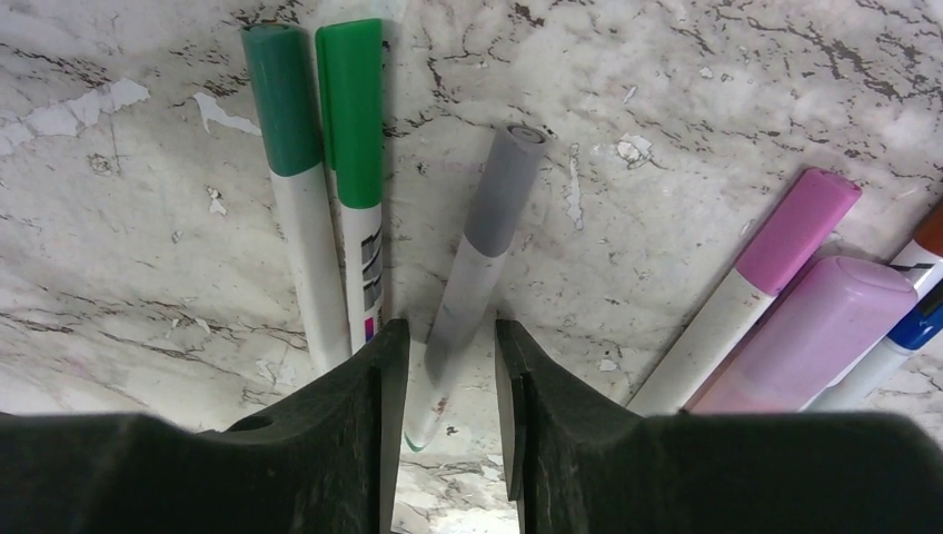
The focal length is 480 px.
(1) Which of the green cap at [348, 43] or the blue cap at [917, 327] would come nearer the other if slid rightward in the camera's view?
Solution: the green cap
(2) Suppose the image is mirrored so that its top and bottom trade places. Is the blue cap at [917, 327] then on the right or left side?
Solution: right
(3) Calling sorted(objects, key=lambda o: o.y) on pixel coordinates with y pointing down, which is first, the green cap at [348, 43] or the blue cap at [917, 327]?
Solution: the green cap
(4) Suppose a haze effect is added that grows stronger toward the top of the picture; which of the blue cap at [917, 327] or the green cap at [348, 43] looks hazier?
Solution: the green cap
